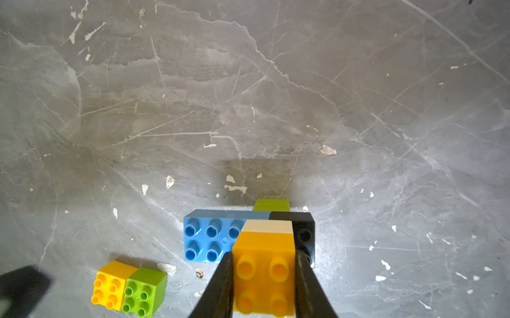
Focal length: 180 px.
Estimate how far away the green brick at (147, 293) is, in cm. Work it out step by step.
Actual span ≈ 3.5 cm
Opposite edges: (125, 288), (163, 297)
Span in pixels = √((163 − 125)² + (297 − 288)²) = 39 px
Distance from the camera = focal length × actual span / span in pixels = 180 × 3.5 / 39 = 16.2 cm
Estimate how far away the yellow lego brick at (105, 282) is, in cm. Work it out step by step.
Actual span ≈ 2.9 cm
Opposite edges: (95, 279), (124, 289)
Span in pixels = √((124 − 95)² + (289 − 279)²) = 31 px
Distance from the camera = focal length × actual span / span in pixels = 180 × 2.9 / 31 = 16.8 cm
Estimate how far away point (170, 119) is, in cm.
17.2
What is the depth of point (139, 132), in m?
0.174
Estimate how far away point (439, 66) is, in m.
0.156
